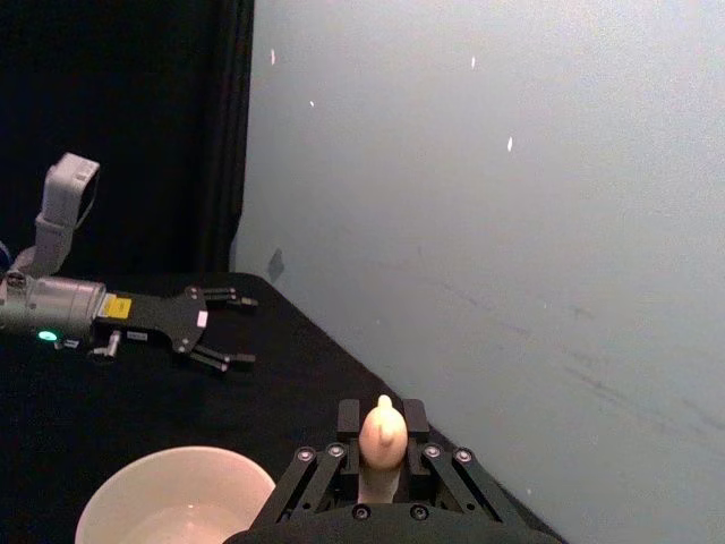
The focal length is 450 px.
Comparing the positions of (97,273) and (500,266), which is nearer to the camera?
(500,266)

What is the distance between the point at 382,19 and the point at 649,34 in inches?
14.79

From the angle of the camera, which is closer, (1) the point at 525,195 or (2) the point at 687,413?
(2) the point at 687,413

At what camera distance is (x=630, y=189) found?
38.9 cm

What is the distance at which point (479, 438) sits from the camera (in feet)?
1.74

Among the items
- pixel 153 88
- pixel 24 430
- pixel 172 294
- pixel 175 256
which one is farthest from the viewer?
pixel 175 256

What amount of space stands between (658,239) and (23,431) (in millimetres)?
630

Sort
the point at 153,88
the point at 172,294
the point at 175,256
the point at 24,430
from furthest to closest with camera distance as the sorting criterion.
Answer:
the point at 175,256 → the point at 153,88 → the point at 172,294 → the point at 24,430

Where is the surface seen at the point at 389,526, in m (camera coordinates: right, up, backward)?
(0.006, -0.055, -0.095)

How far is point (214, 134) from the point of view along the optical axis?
98.0cm

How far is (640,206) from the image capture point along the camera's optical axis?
38.3 centimetres

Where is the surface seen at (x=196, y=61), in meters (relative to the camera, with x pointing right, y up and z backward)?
(-0.349, 0.450, -0.947)

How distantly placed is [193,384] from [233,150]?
2.003ft

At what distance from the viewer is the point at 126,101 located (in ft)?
2.94

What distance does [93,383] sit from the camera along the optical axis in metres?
0.55

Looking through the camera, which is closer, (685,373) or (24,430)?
(685,373)

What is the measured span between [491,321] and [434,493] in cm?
40.0

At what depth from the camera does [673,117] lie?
1.183ft

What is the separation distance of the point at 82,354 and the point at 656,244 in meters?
0.68

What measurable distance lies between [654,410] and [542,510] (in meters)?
0.17

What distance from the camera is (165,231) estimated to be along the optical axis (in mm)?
1027

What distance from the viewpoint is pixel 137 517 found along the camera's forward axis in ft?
1.10

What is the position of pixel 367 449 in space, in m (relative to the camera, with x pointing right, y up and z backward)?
(0.003, -0.057, -0.143)
